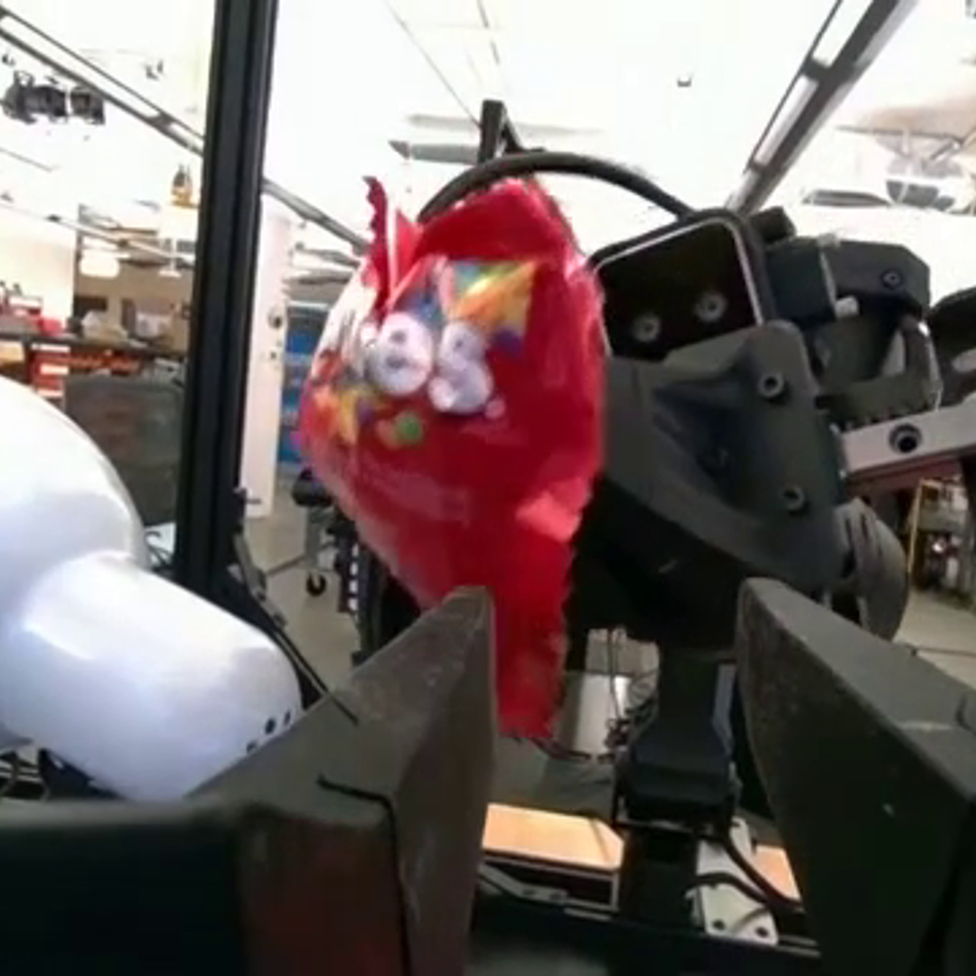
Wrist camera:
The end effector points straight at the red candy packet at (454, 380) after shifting twenty millimetres to the left and twenty-nine millimetres up.
